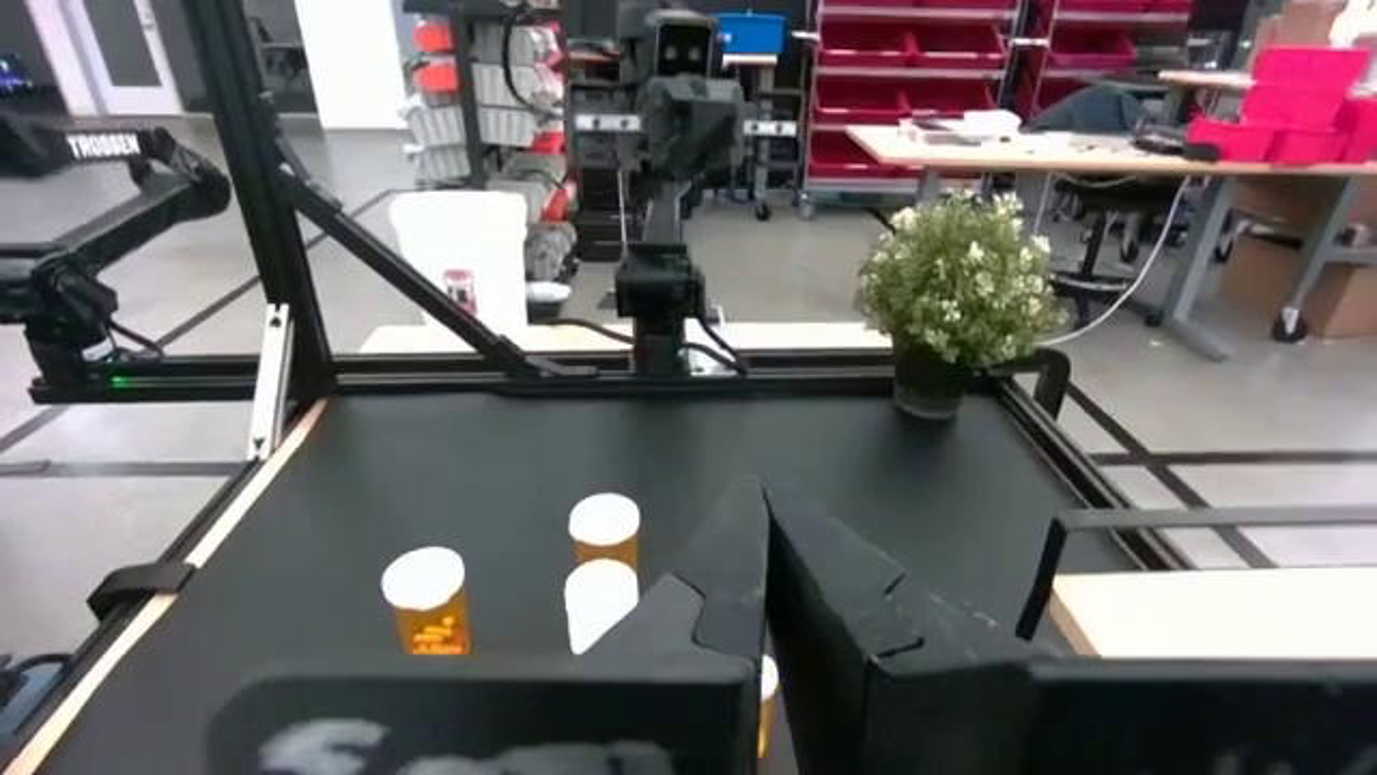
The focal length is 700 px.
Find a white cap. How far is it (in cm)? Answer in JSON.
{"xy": [422, 578], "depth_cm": 41.0}
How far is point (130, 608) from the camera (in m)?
0.469
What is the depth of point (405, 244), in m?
2.297
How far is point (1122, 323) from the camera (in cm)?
310.3
